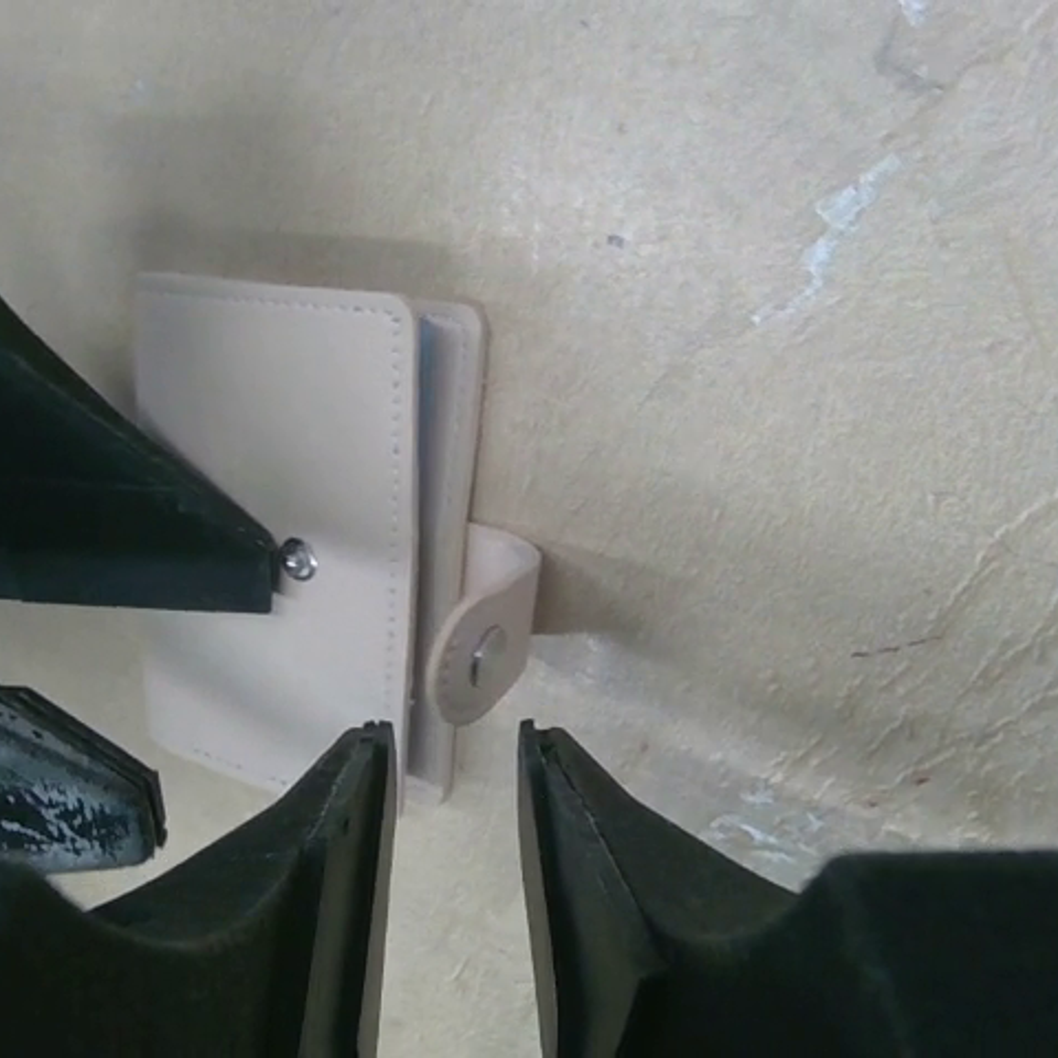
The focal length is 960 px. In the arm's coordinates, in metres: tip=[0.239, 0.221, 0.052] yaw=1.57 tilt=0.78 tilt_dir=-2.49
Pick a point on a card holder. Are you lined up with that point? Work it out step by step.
Card holder: pixel (305, 386)
Where the gripper would land if lowered straight down: (525, 667)
Offset right in the picture ≈ -0.045 m
Offset up in the picture ≈ 0.047 m
Picture right, in the arm's axes = (cos(yaw), sin(yaw)) = (cos(1.57), sin(1.57)) = (0.001, 1.000)
Picture up, in the arm's axes = (-sin(yaw), cos(yaw)) = (-1.000, 0.001)
Move = offset right * picture right + offset up * picture up = -0.045 * (0.001, 1.000) + 0.047 * (-1.000, 0.001) = (-0.047, -0.045) m
Target = tip + move = (0.239, 0.221) + (-0.047, -0.045) = (0.192, 0.176) m
Distance to move = sqrt((-0.047)^2 + (-0.045)^2) = 0.065 m
Lined up (within 0.02 m)? 0.065 >= 0.02, so no
